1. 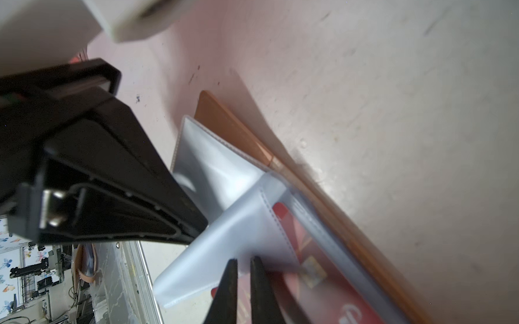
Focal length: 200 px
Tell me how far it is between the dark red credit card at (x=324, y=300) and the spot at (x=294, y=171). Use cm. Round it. 5
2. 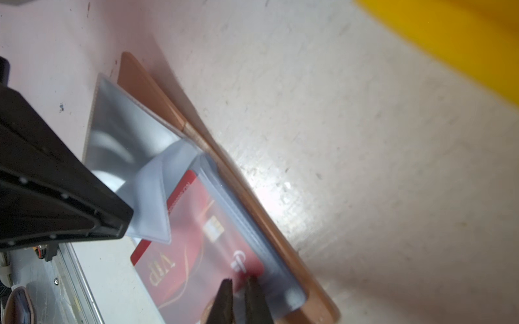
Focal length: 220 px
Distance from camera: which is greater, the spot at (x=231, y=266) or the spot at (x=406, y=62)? spot at (x=231, y=266)
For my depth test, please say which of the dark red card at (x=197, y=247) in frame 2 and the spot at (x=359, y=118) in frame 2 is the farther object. dark red card at (x=197, y=247) in frame 2
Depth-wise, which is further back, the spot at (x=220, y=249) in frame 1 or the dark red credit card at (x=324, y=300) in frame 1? spot at (x=220, y=249) in frame 1
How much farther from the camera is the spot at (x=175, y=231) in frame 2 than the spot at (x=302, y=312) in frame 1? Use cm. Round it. 3
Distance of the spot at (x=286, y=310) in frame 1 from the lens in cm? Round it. 9
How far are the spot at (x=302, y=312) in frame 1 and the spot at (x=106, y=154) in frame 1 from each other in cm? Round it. 10
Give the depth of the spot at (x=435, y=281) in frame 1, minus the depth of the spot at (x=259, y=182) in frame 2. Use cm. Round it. -3
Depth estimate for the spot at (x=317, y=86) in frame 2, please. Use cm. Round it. 8
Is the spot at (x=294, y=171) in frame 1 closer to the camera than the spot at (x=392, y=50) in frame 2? no
